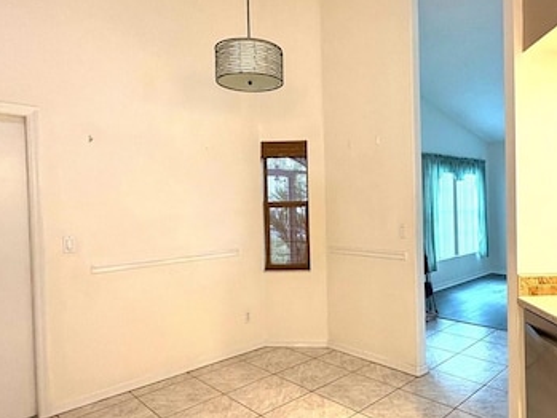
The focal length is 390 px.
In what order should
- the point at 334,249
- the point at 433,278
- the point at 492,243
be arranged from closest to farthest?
the point at 334,249, the point at 433,278, the point at 492,243

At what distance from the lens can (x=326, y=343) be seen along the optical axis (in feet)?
12.0

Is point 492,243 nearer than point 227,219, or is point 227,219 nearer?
point 227,219

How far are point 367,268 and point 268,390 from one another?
1.24 metres

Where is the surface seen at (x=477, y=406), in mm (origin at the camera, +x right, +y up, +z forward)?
(1346, -1316, 2383)

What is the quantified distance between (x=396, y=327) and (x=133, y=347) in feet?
6.78

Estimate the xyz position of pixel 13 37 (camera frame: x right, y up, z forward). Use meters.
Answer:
(-1.64, 1.09, 2.78)

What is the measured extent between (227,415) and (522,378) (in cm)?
182

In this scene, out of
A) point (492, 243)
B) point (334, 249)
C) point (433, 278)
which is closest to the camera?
point (334, 249)

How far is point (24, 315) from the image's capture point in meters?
2.85

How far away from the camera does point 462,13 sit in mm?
3542

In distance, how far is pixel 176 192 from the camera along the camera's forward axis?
336cm

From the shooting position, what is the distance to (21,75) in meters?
2.80

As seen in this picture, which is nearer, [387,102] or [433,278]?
[387,102]

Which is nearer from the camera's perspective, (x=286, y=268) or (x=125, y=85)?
(x=125, y=85)

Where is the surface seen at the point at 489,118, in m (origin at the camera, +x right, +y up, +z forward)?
(3.29, 1.39, 5.52)

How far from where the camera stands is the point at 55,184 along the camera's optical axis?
290 centimetres

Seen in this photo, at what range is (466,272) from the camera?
6298 millimetres

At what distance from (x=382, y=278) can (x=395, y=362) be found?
0.70m

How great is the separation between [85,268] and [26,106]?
1.14m

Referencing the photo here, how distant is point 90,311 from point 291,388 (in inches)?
61.1

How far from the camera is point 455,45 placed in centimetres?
403

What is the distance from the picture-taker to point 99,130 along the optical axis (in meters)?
3.05
